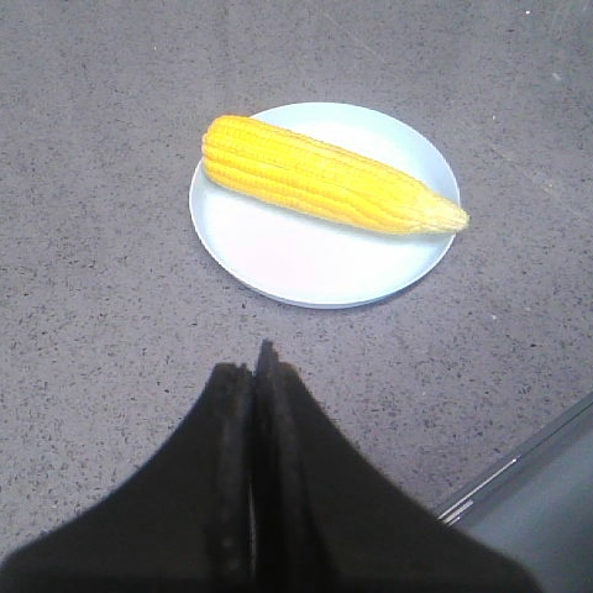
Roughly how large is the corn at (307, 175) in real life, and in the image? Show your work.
Physical span ≈ 17.7 cm
Edges: (203, 141), (463, 228)
Span in pixels = √((463 - 203)² + (228 - 141)²) = 274 px
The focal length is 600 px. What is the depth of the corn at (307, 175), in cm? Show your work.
Depth = focal length × physical span / span in pixels = 600 × 17.7 / 274 = 38.8 cm
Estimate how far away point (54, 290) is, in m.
0.40
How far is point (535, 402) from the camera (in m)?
0.34
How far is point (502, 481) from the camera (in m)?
0.32
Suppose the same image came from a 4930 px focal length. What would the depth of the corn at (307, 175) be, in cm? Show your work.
Depth = focal length × physical span / span in pixels = 4930 × 17.7 / 274 = 318.5 cm
